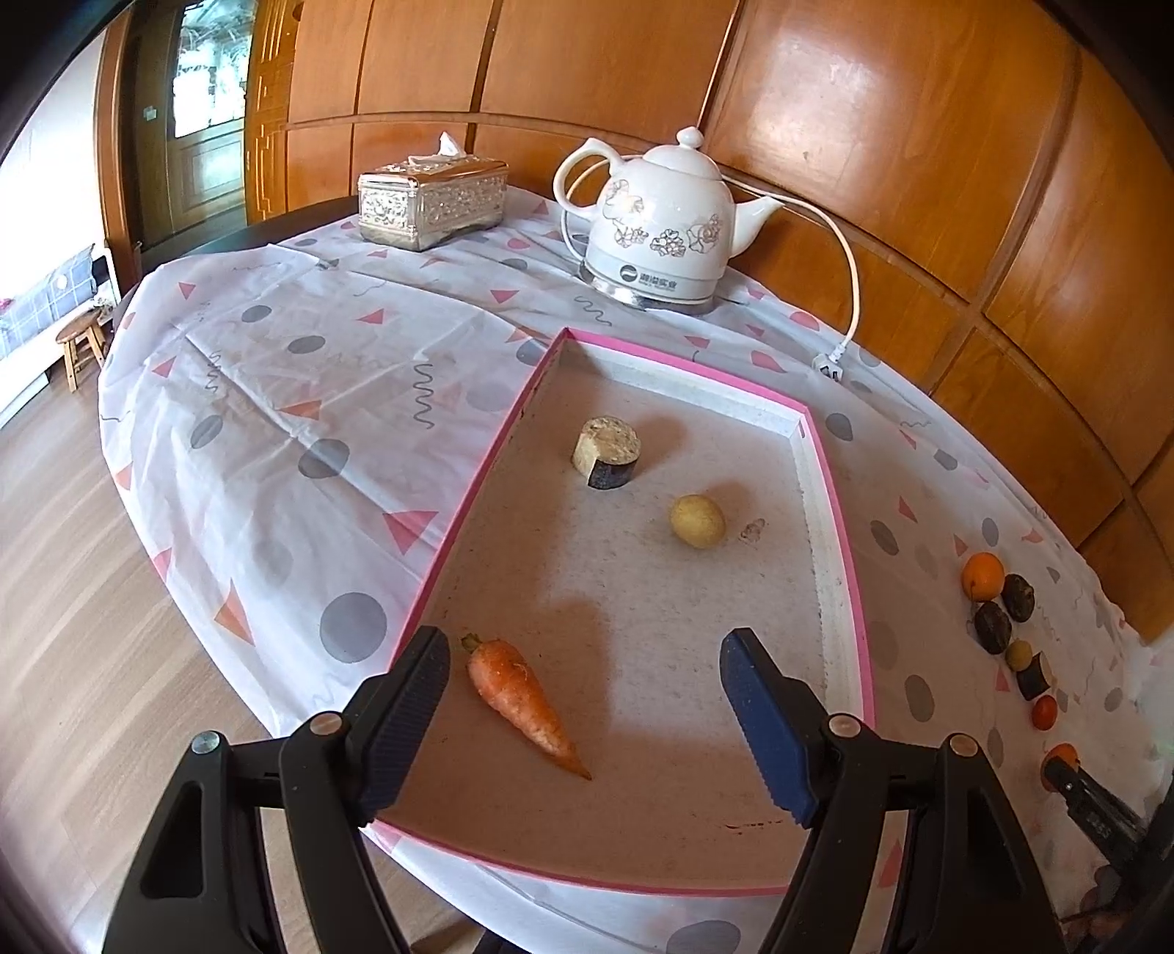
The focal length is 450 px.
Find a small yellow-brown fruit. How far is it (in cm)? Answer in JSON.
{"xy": [695, 518], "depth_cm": 20.9}
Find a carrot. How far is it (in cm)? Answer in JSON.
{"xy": [503, 677], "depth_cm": 14.3}
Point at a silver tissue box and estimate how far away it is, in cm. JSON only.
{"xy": [413, 203], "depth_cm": 38.0}
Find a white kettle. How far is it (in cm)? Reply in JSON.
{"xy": [666, 220], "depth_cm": 34.2}
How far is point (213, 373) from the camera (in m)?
0.239
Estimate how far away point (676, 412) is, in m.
0.294
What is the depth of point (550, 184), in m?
0.530
